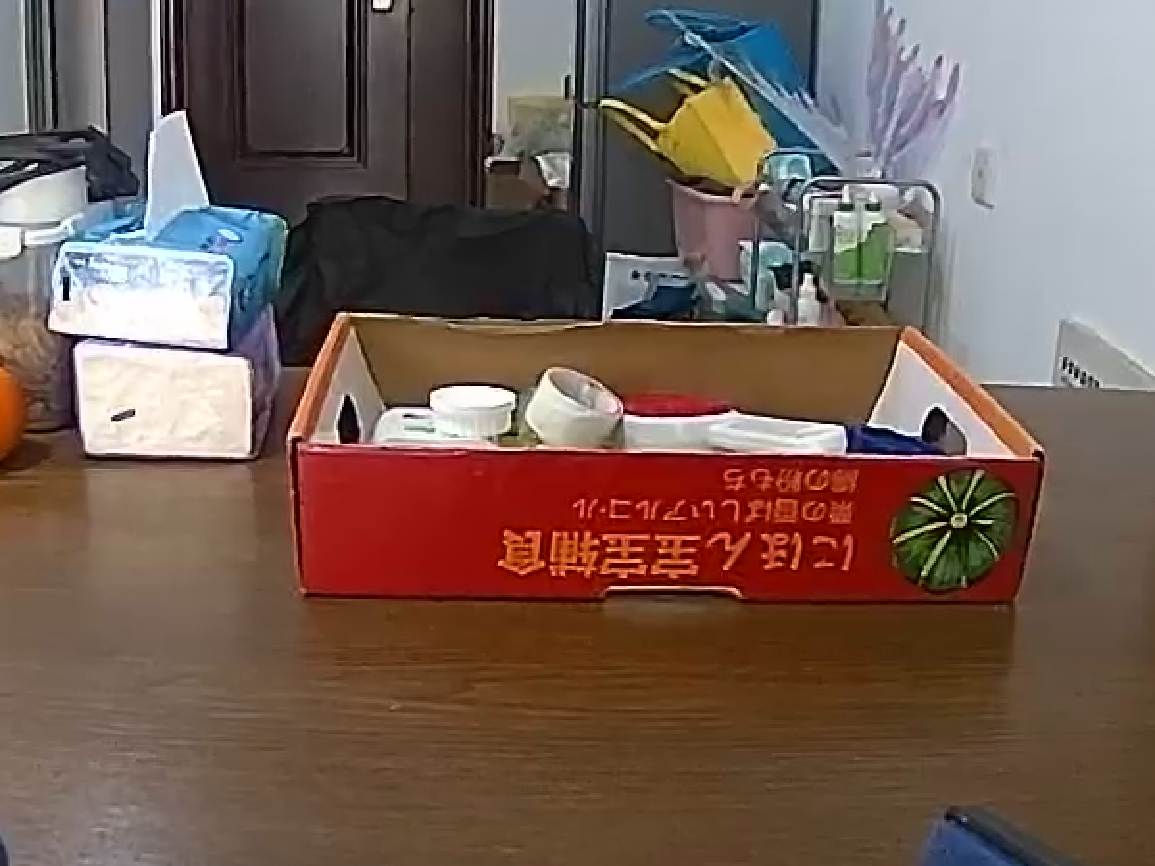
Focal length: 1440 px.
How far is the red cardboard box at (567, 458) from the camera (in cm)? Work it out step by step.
Physical size ≈ 32.2 cm
Opposite edges: (292, 455), (1042, 464)
Size in the image = √((1042 - 292)² + (464 - 455)²) = 750 px
Distance = focal length · physical size / size in the image = 1440 · 32.2 / 750 = 61.8 cm
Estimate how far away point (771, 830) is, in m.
0.45
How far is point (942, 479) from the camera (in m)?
0.59
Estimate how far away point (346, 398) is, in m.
0.72
